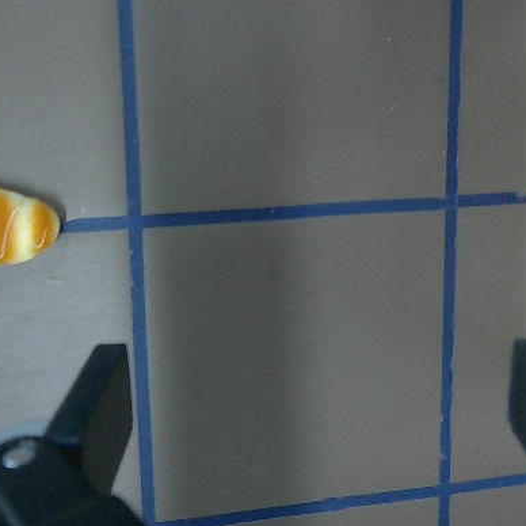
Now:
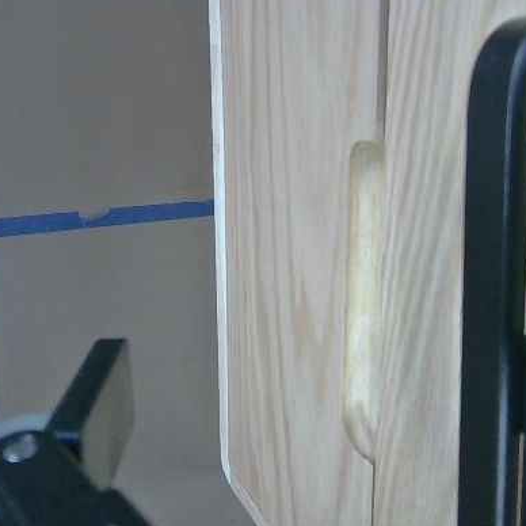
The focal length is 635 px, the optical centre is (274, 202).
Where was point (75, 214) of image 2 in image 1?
[514, 193]
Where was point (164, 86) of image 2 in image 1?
out of view
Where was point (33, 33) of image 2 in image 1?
[500, 70]
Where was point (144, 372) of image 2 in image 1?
out of view
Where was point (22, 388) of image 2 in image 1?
[471, 313]
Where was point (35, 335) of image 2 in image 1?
[483, 276]
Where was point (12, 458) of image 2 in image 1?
on the gripper
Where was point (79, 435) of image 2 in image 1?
on the gripper
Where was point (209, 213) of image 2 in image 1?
out of view
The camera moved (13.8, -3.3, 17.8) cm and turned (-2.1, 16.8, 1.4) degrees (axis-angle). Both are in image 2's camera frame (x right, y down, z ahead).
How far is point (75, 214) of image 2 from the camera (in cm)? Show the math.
In image 1: (514, 193)
Lens distortion: small
Without the rotation = (514, 193) rotated by (2.1, -16.8, -1.4) degrees = (317, 168)
Parallax in x = 317 - 75 = 242 px
Pixels from centre = 317 - 274 = 43 px
Depth = (focal length * move right - pixels from centre * move ahead) / parallax = (635 * 13.8 - 43 * 17.8) / 242 = (8763 - 765.4) / 242 = 7997.6 / 242 = 33.0 cm
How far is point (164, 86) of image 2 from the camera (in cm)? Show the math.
In image 1: out of view, so can't triangulate
Depth by eye: about 33.9 cm
